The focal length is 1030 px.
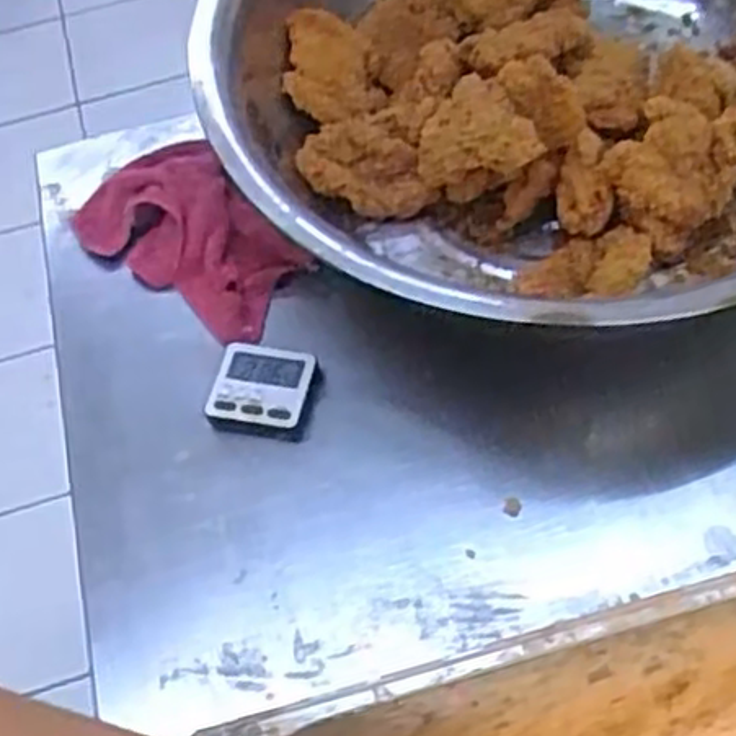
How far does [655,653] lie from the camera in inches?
21.06

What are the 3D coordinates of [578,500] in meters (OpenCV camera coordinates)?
(0.145, 0.091, 0.703)

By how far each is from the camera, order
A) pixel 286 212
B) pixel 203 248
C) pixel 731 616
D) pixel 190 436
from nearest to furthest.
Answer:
pixel 731 616
pixel 286 212
pixel 190 436
pixel 203 248

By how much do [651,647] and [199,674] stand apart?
11.61 inches

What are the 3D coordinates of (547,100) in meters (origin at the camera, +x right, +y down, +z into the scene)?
(0.132, -0.197, 0.741)

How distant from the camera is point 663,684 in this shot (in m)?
0.573

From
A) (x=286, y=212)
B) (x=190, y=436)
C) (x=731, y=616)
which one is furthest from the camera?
(x=190, y=436)

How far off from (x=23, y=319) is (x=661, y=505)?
1727 mm

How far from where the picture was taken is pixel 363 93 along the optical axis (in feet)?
2.986

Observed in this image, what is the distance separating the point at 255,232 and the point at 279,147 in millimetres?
90

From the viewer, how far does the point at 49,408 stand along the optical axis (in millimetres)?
1978

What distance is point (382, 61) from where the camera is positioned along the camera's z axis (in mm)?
921

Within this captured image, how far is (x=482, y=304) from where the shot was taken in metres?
0.619

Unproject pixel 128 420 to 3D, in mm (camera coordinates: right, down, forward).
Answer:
(-180, 39, 788)

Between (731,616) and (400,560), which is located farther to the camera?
(400,560)

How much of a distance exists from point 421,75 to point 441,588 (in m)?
0.441

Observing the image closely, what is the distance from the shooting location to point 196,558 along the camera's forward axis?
715 millimetres

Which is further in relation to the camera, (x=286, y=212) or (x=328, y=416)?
(x=328, y=416)

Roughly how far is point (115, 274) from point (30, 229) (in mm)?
1597

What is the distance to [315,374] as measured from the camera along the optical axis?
0.772 m

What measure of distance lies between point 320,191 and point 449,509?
292 mm

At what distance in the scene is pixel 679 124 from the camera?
76.4cm

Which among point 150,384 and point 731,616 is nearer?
point 731,616
